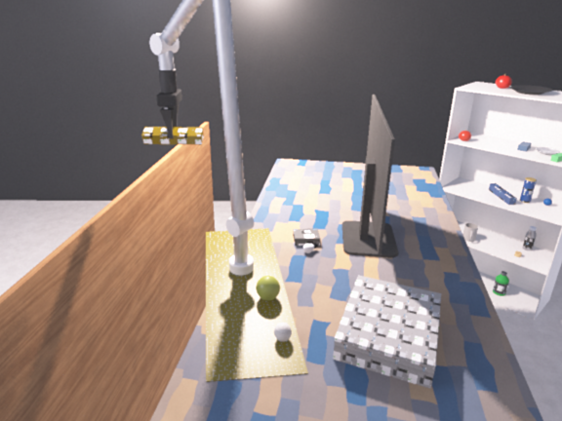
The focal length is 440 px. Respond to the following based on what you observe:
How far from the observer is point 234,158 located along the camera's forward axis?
1160 millimetres

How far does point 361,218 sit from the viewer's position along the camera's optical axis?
1.464 meters

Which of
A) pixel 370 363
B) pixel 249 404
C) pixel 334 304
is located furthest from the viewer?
pixel 334 304

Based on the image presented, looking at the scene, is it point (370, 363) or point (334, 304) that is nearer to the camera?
point (370, 363)

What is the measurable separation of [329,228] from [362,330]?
594 mm

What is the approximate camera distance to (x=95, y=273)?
1.260 meters

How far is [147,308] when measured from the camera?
165.7 centimetres

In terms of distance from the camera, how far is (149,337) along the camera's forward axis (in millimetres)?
1700

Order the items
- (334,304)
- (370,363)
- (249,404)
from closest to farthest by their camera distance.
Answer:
1. (249,404)
2. (370,363)
3. (334,304)

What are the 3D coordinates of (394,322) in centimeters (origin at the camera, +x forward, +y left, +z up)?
(104.9, -26.0, -25.7)

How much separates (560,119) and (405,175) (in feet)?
3.205

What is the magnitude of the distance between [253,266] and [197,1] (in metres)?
0.746

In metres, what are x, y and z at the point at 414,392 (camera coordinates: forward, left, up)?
(0.952, -0.274, -0.376)

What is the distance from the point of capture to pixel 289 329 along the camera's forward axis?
1052 millimetres

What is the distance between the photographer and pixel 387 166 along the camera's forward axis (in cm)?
113.0

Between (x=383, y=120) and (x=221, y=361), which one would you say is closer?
(x=221, y=361)

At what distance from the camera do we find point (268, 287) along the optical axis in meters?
1.166

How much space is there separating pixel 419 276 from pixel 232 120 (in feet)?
2.315

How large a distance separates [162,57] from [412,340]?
0.965 m

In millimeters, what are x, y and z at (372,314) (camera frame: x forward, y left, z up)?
(1071, -214, -245)

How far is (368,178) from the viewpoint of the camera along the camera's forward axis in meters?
1.388

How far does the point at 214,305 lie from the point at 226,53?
25.77 inches
